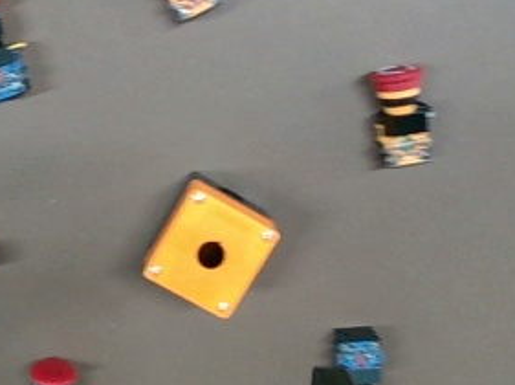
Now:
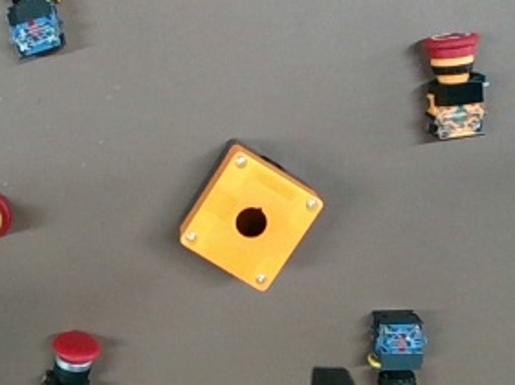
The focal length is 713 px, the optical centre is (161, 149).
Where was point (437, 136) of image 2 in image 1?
[386, 164]
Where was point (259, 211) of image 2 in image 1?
[217, 245]
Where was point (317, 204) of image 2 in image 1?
[273, 235]
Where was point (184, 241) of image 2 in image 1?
[148, 274]
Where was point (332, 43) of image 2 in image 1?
[284, 78]
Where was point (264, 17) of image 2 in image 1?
[219, 56]
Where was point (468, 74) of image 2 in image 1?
[413, 105]
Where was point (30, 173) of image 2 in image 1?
[2, 210]
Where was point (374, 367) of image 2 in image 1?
hidden
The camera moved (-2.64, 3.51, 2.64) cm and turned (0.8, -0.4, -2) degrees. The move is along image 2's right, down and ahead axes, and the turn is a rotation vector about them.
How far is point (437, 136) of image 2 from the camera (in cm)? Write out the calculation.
In image 1: (386, 164)
Lens distortion: small
With the camera's turn undone = (386, 164) rotated by (-0.8, 0.4, 2) degrees = (391, 182)
Shift in x = 391 − 437 = -46 px
Pixels from centre = 391 − 161 = 230 px
Depth = (focal length × move right − pixels from centre × move ahead) ÷ shift = (713 × (-2.64) − 230 × 2.64) ÷ (-46) = (-1882.32 − 607.2) ÷ (-46) = -2489.52 ÷ (-46) = 54.1 cm
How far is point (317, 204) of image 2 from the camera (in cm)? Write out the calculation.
In image 1: (273, 235)
Lens distortion: small
With the camera's turn undone = (273, 235) rotated by (-0.8, 0.4, 2) degrees = (275, 249)
Shift in y = 249 − 204 = 45 px
Pixels from centre = 249 − 149 = 100 px
Depth = (focal length × move down − pixels from centre × move ahead) ÷ shift = (713 × 3.51 − 100 × 2.64) ÷ 45 = (2502.63 − 264) ÷ 45 = 2238.63 ÷ 45 = 49.7 cm
